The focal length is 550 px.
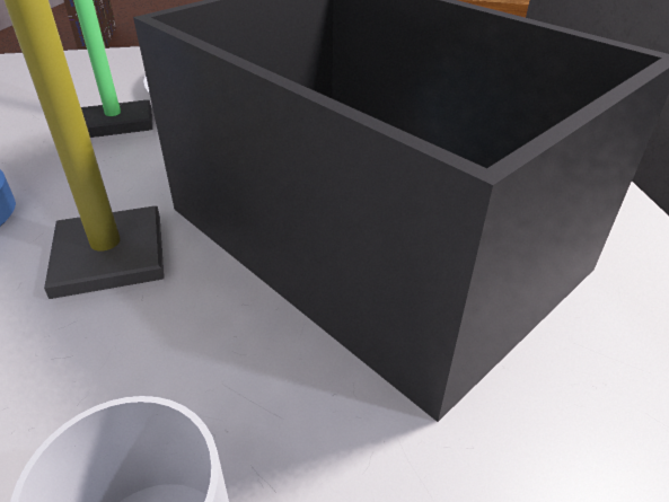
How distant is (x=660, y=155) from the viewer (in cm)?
63.4

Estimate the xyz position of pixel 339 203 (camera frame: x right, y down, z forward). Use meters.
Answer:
(0.002, -0.026, 0.306)

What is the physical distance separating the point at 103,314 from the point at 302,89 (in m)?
0.227

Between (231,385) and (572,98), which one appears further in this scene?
(572,98)

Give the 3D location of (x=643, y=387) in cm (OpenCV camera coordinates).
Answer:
(19.6, 8.7, 35.5)

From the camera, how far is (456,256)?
0.845ft

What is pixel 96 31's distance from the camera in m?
0.549

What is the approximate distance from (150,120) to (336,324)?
0.367 meters

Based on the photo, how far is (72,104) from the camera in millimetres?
355

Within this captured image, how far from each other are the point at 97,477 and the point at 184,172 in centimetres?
24.8

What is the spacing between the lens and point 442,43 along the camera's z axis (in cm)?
43.6

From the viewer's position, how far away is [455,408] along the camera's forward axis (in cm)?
34.1

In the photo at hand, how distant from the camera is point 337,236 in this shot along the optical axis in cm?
32.2

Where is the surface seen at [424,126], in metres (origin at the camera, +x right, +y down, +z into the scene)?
(0.080, -0.110, 0.489)

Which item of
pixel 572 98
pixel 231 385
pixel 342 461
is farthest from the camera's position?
pixel 572 98

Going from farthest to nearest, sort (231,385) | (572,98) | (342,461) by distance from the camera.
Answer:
1. (572,98)
2. (231,385)
3. (342,461)

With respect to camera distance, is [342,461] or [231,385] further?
[231,385]

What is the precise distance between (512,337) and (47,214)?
0.406 metres

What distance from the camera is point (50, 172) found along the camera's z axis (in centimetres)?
54.3

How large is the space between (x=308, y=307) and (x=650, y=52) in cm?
27.0

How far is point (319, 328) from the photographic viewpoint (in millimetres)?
389

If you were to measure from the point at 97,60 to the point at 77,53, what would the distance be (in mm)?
276
